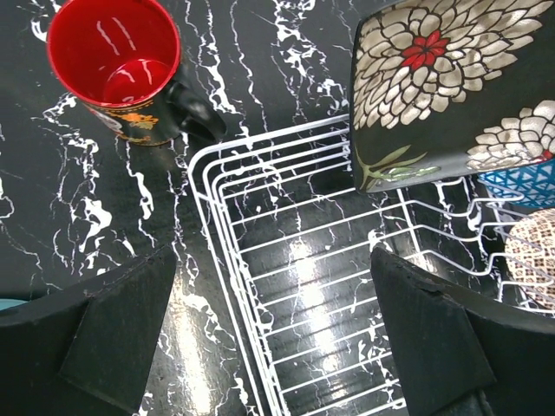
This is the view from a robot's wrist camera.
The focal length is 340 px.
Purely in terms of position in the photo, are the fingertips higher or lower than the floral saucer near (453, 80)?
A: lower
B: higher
A
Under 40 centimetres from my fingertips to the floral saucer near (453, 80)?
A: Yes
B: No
A
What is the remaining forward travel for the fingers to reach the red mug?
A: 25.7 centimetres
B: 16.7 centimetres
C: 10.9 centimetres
A
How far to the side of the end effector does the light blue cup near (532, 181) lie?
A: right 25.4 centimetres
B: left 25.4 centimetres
A
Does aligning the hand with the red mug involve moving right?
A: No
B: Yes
A
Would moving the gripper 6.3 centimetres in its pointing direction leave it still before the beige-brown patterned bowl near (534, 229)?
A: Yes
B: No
A
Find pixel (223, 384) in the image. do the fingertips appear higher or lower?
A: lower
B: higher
B
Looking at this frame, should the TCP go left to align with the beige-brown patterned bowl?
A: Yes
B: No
B
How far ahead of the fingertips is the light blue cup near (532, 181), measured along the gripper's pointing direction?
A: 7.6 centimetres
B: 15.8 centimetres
B
